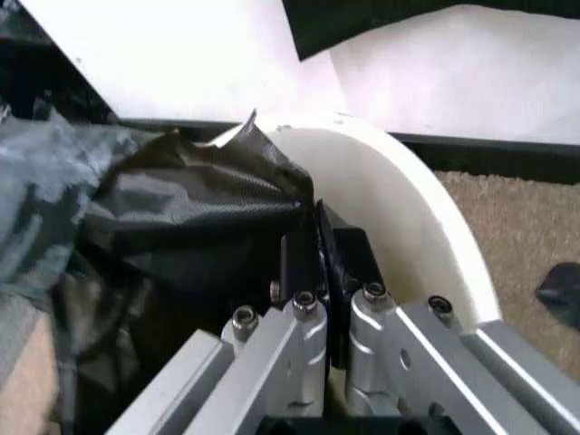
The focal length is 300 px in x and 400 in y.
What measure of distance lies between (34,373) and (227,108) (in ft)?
1.830

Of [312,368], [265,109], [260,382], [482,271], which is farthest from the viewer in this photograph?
[265,109]

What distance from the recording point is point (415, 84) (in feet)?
1.232

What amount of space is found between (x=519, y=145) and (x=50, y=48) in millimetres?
989

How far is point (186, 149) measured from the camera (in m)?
0.138

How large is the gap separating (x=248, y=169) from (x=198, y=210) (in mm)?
26

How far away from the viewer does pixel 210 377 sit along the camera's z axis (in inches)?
2.80

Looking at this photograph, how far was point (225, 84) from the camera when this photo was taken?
0.523 meters

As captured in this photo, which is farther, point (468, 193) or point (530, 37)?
point (468, 193)

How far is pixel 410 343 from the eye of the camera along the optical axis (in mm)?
73

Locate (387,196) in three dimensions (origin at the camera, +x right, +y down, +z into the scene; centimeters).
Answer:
(6.5, -1.1, 19.0)

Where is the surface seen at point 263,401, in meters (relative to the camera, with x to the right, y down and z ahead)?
(-0.005, 0.030, 0.065)

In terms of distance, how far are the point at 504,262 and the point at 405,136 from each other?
0.597ft

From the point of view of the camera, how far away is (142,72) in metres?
0.592

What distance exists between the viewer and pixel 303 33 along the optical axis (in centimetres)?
32.4

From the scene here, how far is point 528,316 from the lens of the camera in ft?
1.139

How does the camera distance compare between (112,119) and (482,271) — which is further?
(112,119)

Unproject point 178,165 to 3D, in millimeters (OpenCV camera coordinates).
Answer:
(-49, -18, 134)

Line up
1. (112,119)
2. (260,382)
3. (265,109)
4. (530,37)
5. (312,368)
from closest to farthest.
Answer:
(260,382), (312,368), (530,37), (265,109), (112,119)

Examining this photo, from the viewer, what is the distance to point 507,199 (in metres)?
0.404

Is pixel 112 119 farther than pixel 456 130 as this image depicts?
Yes

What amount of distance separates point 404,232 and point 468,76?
0.821 ft

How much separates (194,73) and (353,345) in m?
0.535
